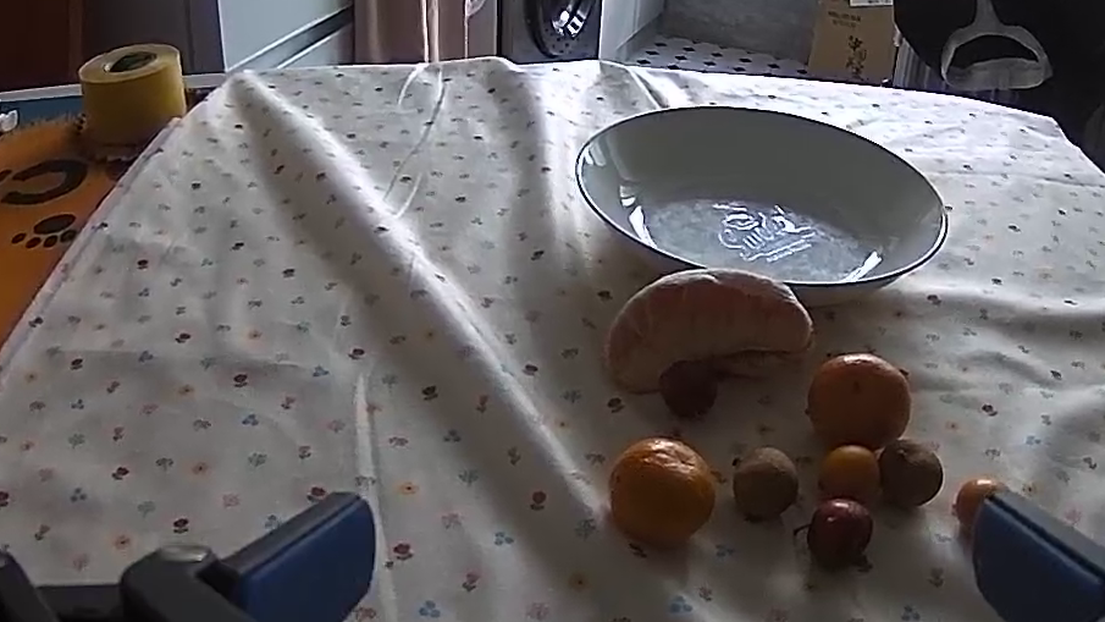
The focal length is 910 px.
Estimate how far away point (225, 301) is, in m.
0.425
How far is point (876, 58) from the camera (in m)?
2.675
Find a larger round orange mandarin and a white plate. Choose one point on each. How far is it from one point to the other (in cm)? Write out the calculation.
Larger round orange mandarin: pixel (659, 480), depth: about 32.0 cm
White plate: pixel (795, 199), depth: about 55.8 cm
Gap in the image plane: about 14.6 cm
Depth gap = 55.8 - 32.0 = 23.8 cm
Total distance = sqrt(gap in the image plane^2 + depth gap^2) = sqrt(14.6^2 + 23.8^2) = 27.9 cm
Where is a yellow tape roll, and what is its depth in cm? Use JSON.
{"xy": [130, 94], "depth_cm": 55.4}
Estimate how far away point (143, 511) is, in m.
0.309
